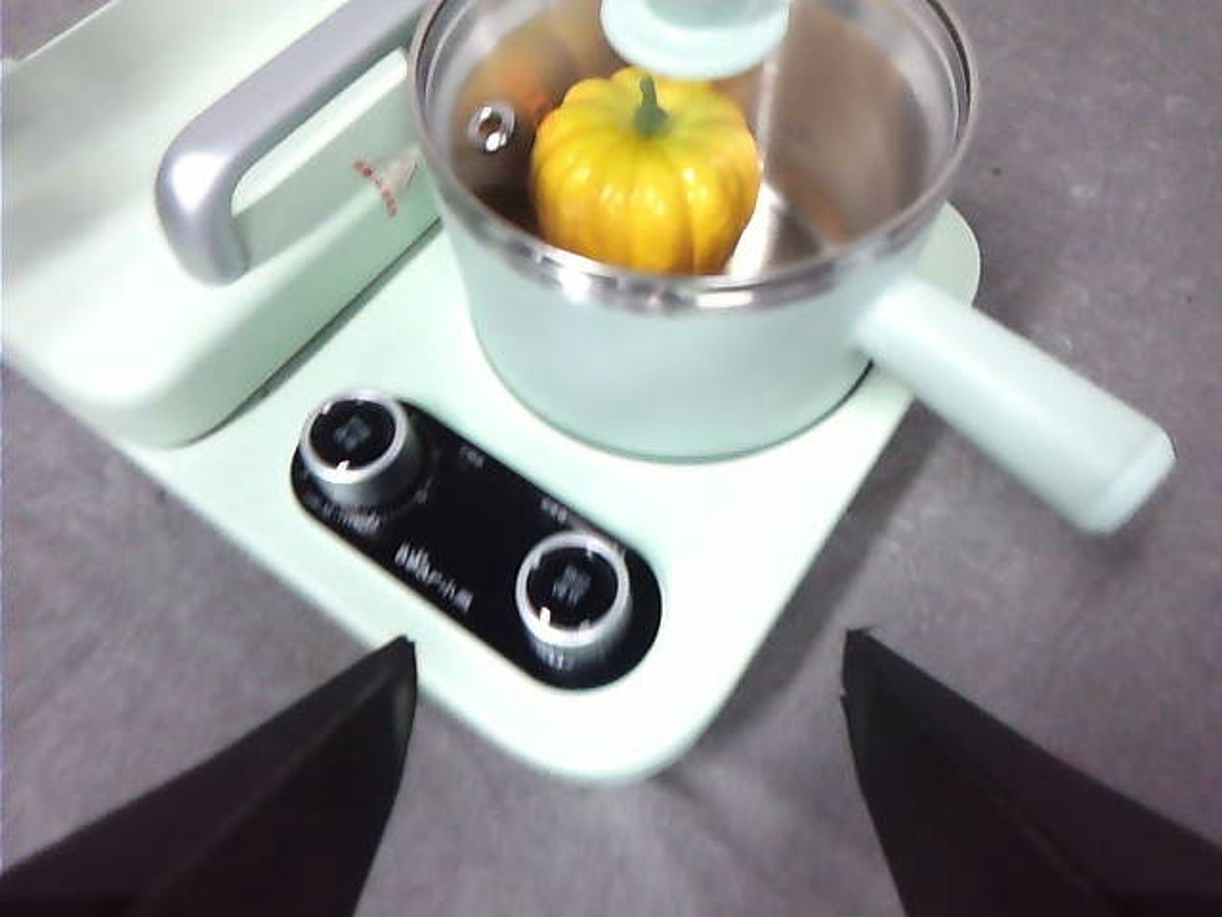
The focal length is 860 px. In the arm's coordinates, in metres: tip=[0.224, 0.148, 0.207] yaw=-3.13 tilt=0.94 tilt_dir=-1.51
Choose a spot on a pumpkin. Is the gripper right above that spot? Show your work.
Pumpkin: pixel (644, 170)
Going straight down, the gripper lands at: (663, 857)
Error right in the picture ≈ 0.000 m
Error up in the picture ≈ 0.187 m
Picture right, in the arm's axes = (cos(yaw), sin(yaw)) = (cos(-3.13), sin(-3.13)) = (-1.000, -0.012)
Picture up, in the arm's axes = (-sin(yaw), cos(yaw)) = (0.012, -1.000)
Move = error right × picture right + error up × picture up = 0.000 × (-1.000, -0.012) + 0.187 × (0.012, -1.000) = (0.002, -0.187) m
Target = tip + move = (0.224, 0.148) + (0.002, -0.187) = (0.226, -0.039) m
Distance to move = √(0.002² + (-0.187)²) = 0.187 m
Lined up (within 0.02 m)? 0.187 ≥ 0.02, so no
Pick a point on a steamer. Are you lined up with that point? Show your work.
Steamer: pixel (669, 365)
Going straight down, the gripper lands at: (663, 857)
Error right in the picture ≈ 0.006 m
Error up in the picture ≈ 0.106 m
Picture right, in the arm's axes = (cos(yaw), sin(yaw)) = (cos(-3.13), sin(-3.13)) = (-1.000, -0.012)
Picture up, in the arm's axes = (-sin(yaw), cos(yaw)) = (0.012, -1.000)
Move = error right × picture right + error up × picture up = 0.006 × (-1.000, -0.012) + 0.106 × (0.012, -1.000) = (-0.005, -0.106) m
Target = tip + move = (0.224, 0.148) + (-0.005, -0.106) = (0.219, 0.042) m
Distance to move = √((-0.005)² + (-0.106)²) = 0.106 m
Lined up (within 0.02 m)? 0.106 ≥ 0.02, so no
